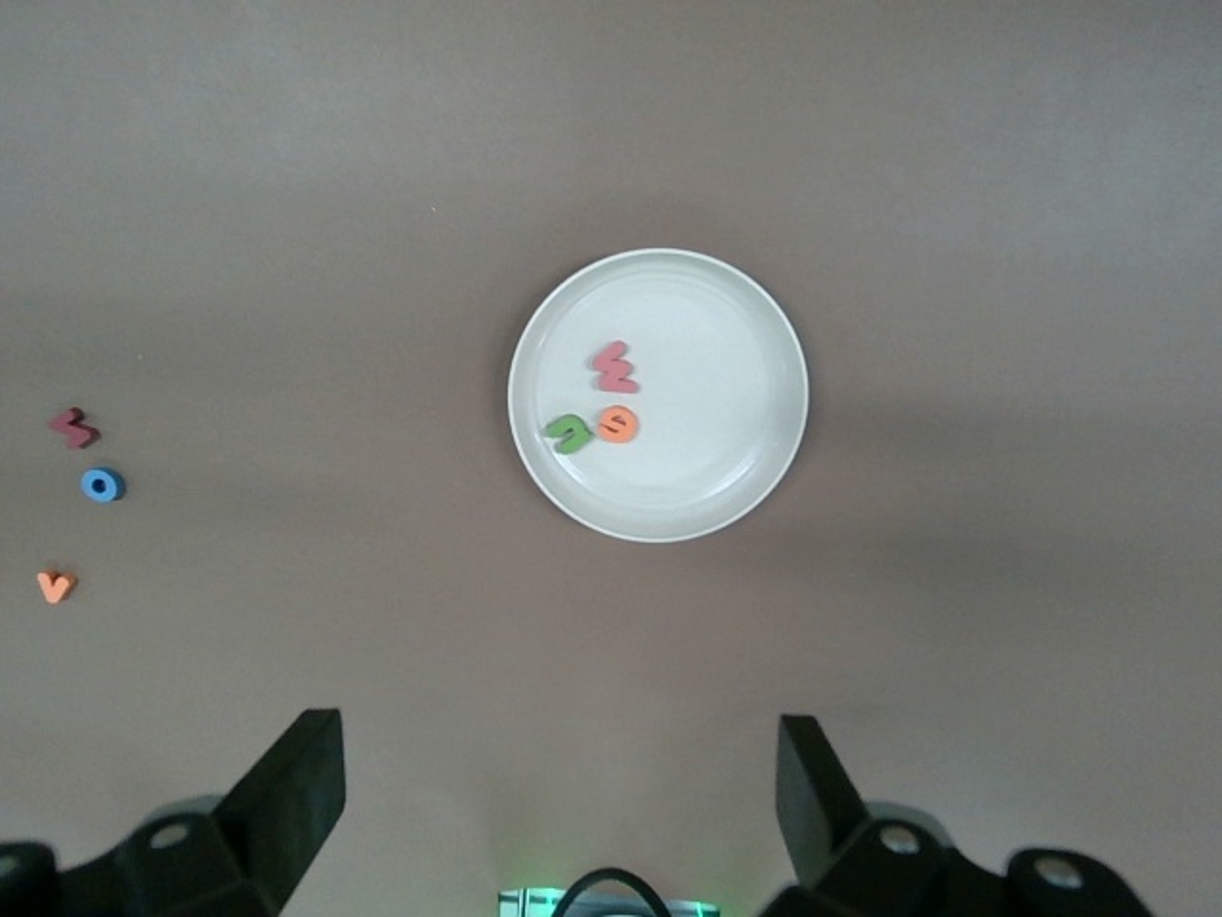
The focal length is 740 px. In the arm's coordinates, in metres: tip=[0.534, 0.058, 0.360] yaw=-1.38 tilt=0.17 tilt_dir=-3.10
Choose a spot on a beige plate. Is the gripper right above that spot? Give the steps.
Beige plate: pixel (715, 346)
Where the gripper would land: (608, 402)
Gap right in the picture: about 0.073 m
Gap up in the picture: about 0.038 m
Picture right, in the arm's axes = (cos(yaw), sin(yaw)) = (cos(-1.38), sin(-1.38)) = (0.190, -0.982)
Picture up, in the arm's axes = (-sin(yaw), cos(yaw)) = (0.982, 0.190)
Move = gap right * picture right + gap up * picture up = 0.073 * (0.190, -0.982) + 0.038 * (0.982, 0.190) = (0.051, -0.064) m
New position = tip + move = (0.534, 0.058) + (0.051, -0.064) = (0.585, -0.006) m
Distance to move = sqrt(0.051^2 + (-0.064)^2) = 0.082 m
Lined up (within 0.02 m)? 0.082 >= 0.02, so no
